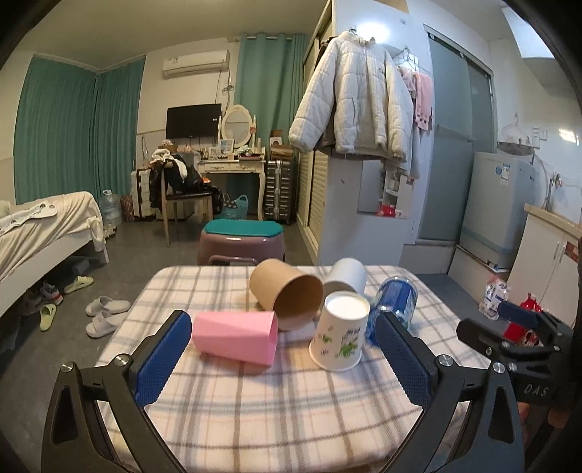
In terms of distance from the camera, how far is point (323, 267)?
0.49m

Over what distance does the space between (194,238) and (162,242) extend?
0.32 meters

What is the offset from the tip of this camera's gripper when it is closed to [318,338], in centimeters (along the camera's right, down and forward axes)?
(4.2, 7.1, 11.5)

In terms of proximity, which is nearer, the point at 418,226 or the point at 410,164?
the point at 410,164

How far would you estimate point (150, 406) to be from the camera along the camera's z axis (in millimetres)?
164

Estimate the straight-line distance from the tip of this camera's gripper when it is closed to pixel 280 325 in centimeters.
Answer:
19.3

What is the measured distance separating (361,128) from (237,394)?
114.4 cm

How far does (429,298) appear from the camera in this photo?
379 millimetres

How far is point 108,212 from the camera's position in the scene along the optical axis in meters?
2.07

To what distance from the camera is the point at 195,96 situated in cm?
218.0

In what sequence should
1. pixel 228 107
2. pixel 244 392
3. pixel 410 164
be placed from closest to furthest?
pixel 244 392
pixel 410 164
pixel 228 107

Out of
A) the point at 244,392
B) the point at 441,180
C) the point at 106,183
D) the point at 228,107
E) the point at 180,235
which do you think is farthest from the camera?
the point at 106,183

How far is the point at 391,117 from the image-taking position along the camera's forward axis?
2.862 ft

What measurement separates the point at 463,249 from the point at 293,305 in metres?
1.73

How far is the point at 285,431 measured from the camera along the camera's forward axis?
16.4 centimetres

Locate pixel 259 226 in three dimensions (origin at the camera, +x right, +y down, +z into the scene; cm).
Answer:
(-9.2, -9.0, 88.9)

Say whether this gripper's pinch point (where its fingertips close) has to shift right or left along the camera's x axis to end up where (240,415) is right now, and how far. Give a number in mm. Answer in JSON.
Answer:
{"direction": "left", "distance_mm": 42}

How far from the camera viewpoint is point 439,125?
1101mm

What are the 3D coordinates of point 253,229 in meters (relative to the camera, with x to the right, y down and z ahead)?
(-0.115, -0.078, 0.866)

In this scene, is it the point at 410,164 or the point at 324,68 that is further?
the point at 410,164

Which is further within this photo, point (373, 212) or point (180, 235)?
point (180, 235)

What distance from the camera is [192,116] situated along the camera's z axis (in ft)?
7.38

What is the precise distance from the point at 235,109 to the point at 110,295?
2317 mm

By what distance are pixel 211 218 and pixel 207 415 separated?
1.72 metres

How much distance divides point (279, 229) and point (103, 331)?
96.8 centimetres

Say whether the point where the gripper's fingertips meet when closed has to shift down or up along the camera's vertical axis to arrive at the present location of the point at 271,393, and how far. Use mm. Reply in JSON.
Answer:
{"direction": "down", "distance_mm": 123}

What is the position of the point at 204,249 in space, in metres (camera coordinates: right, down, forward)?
(-0.293, 0.000, 0.804)
